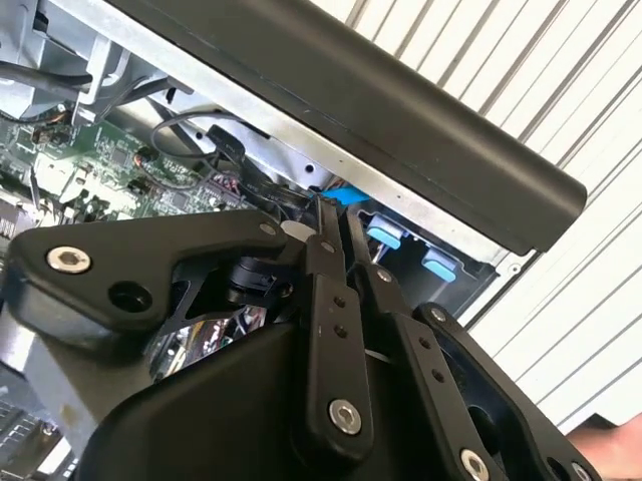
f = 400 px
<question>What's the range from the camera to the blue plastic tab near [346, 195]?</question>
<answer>0.175 meters</answer>
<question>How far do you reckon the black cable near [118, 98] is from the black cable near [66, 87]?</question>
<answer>0.027 meters</answer>
